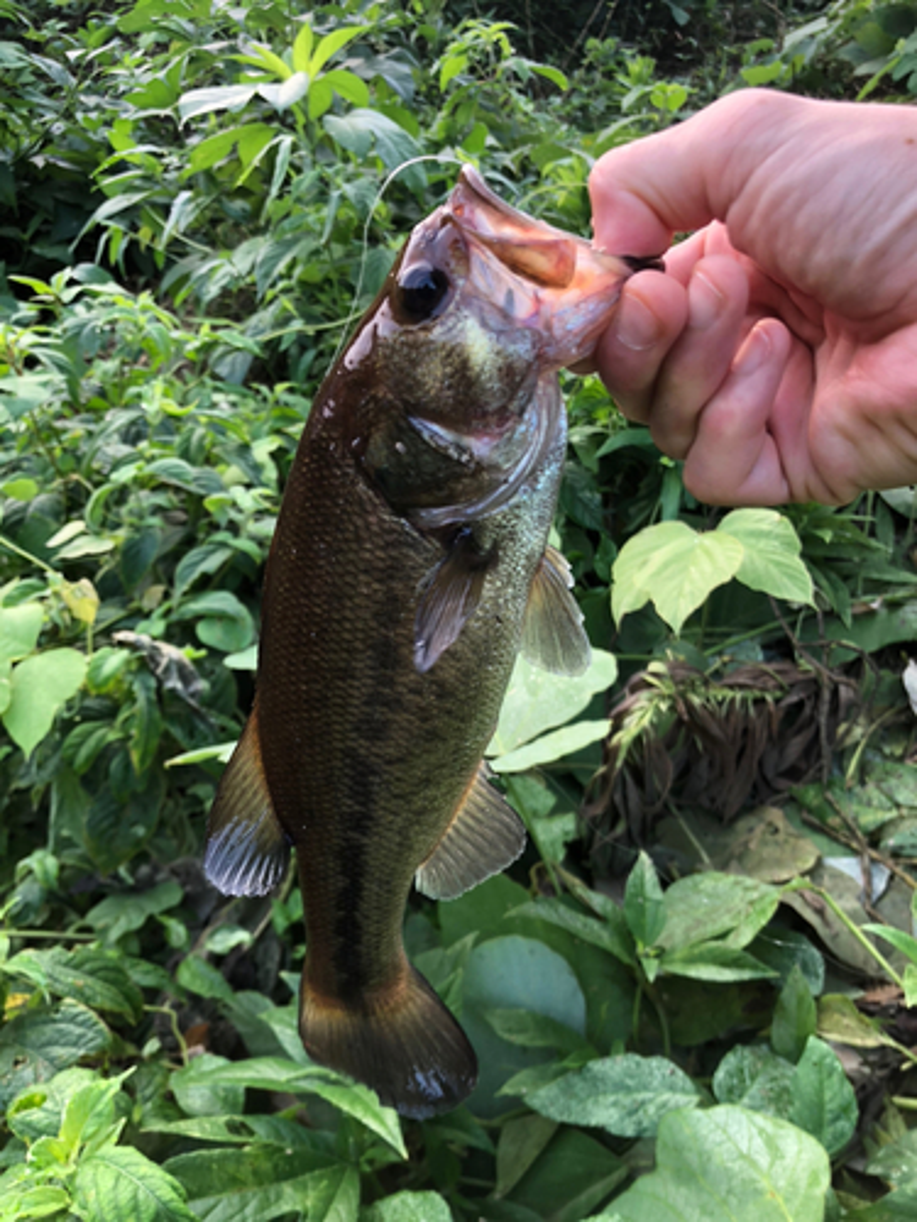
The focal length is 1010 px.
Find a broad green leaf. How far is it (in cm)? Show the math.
Position in the image: (304, 1086)
Edge pixels: (191, 1064), (397, 1118)
Size in the image = √((397 - 191)² + (1118 - 1064)²) = 213 px
True size ≈ 7.5 cm
Depth = focal length × true size / size in the image = 1010 × 7.5 / 213 = 35.6 cm
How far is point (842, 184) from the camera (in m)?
0.305
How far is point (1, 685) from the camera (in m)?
0.402
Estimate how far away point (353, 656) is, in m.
0.270
